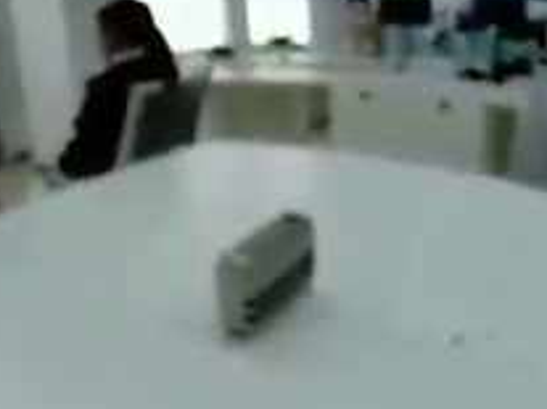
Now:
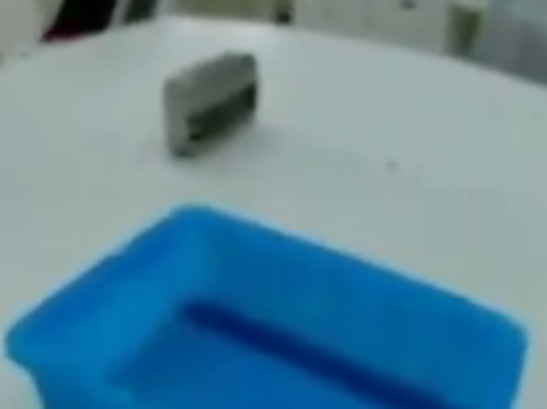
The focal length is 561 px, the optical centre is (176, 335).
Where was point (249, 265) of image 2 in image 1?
out of view
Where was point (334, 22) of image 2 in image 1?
[372, 132]
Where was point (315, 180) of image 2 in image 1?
[378, 366]
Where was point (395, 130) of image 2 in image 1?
[454, 288]
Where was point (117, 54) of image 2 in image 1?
[159, 191]
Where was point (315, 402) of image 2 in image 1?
out of view
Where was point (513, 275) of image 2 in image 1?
out of view
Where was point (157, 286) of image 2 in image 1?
out of view
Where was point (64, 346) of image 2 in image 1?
out of view
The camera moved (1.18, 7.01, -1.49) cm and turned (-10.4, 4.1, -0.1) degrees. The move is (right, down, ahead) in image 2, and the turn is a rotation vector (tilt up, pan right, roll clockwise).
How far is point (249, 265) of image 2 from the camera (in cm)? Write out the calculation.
In image 1: out of view, so can't triangulate
Depth ≈ 25.9 cm
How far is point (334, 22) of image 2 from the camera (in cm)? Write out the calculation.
In image 1: (372, 132)
Lens distortion: too large to triangulate
Depth ≈ 229.8 cm
